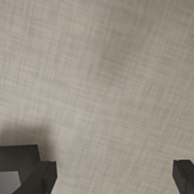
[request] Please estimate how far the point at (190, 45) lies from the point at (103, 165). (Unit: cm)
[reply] about 12.9 cm
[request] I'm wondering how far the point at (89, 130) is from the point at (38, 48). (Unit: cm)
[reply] about 8.0 cm
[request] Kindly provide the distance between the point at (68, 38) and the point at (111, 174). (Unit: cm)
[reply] about 12.9 cm
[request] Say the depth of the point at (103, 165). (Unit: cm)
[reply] about 21.5 cm
